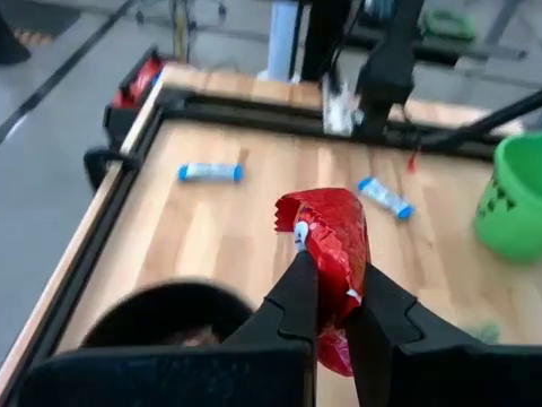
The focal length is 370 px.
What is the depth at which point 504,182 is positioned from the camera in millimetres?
436

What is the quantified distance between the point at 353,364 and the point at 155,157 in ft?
1.81

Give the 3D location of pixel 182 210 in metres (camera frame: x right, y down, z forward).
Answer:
(-0.122, 0.010, 0.519)

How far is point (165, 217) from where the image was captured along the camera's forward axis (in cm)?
50.8

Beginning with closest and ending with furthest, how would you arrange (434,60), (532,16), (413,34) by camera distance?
(413,34) < (434,60) < (532,16)

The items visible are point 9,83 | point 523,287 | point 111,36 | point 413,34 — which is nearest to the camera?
point 523,287

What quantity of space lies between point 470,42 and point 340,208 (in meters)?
0.95

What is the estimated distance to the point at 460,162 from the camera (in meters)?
0.65

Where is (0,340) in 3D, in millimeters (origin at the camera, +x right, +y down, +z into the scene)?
(-835, 425, 1184)

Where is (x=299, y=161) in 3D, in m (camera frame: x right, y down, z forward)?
(0.049, -0.070, 0.608)

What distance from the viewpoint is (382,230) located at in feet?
1.72

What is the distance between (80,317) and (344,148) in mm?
465

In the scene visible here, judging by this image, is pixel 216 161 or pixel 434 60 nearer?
pixel 216 161

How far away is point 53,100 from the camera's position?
204.7cm

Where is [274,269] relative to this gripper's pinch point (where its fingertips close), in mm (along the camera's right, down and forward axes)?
(-12, 64, 360)

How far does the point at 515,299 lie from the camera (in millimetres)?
465

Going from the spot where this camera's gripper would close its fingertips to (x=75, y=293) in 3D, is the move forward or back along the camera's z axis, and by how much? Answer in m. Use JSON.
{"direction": "forward", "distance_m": 0.306}

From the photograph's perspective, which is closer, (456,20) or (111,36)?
(456,20)

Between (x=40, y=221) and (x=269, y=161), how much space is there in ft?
4.22

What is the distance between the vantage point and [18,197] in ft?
5.17

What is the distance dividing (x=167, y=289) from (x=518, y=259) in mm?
475

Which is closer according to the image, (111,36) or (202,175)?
(202,175)

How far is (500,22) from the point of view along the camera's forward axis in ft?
9.65

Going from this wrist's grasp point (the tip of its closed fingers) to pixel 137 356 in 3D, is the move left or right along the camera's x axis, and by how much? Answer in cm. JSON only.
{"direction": "left", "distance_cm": 3.1}

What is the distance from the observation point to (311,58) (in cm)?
84.2

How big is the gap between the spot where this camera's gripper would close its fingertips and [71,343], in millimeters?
381

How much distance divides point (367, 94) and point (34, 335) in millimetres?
535
